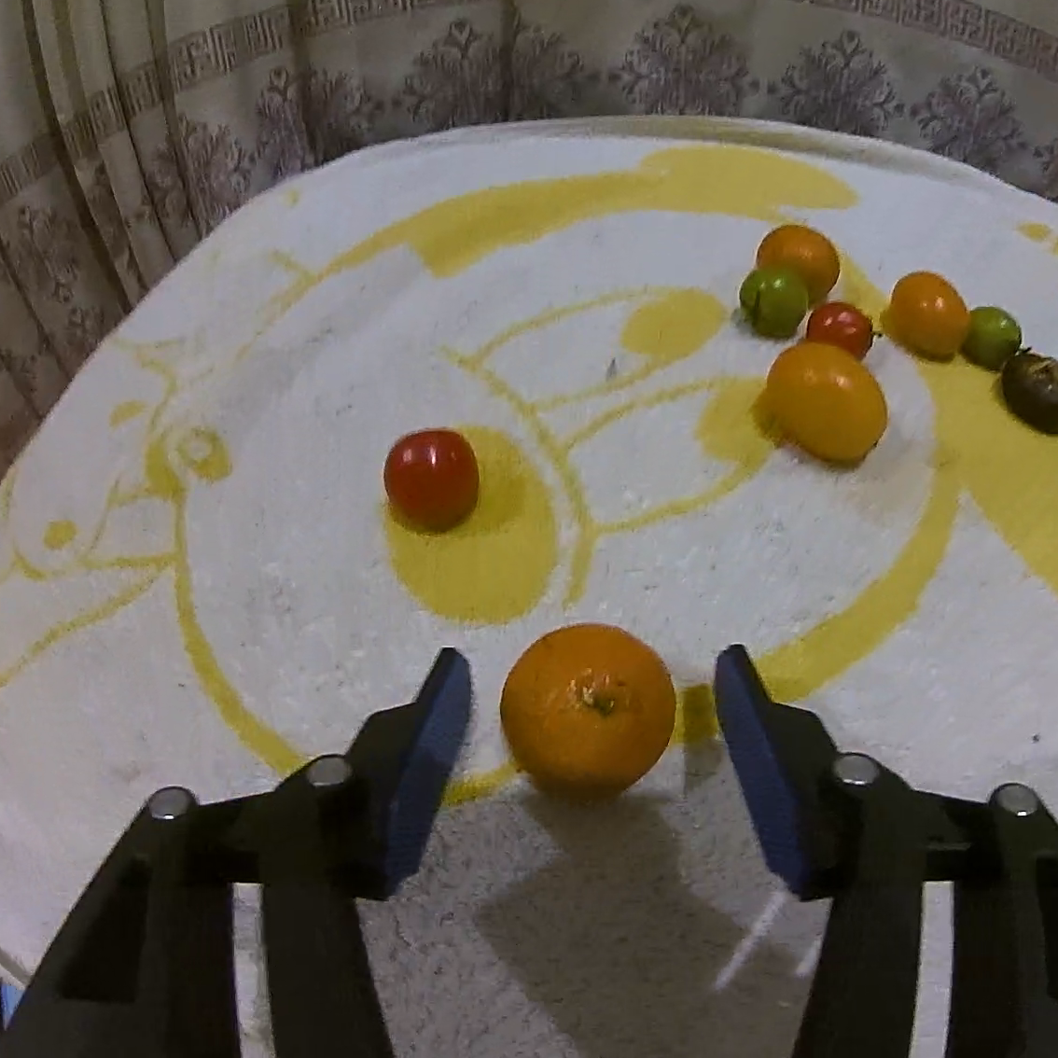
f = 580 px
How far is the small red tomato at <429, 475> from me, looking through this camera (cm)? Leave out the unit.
15.8
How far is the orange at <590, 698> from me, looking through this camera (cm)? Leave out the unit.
11.1
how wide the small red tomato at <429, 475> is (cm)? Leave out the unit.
2.8
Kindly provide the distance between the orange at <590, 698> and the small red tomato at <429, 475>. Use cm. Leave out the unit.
8.1
